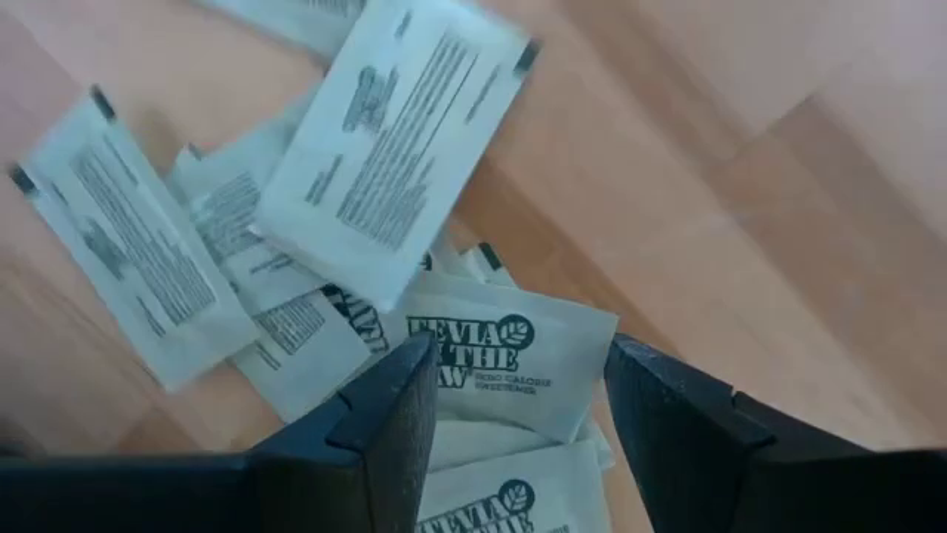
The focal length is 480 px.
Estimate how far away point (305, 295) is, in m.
0.110
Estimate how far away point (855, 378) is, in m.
0.107
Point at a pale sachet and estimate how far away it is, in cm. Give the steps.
Pixel: (91, 184)
Opposite edges: (52, 129), (217, 362)
Apparent size = sqrt((217 - 52)**2 + (362 - 129)**2) = 286 px
Real size ~ 6.7 cm
Distance from the camera = focal length * real size / apparent size = 480 * 6.7 / 286 = 11.2 cm
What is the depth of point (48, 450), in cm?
13.8
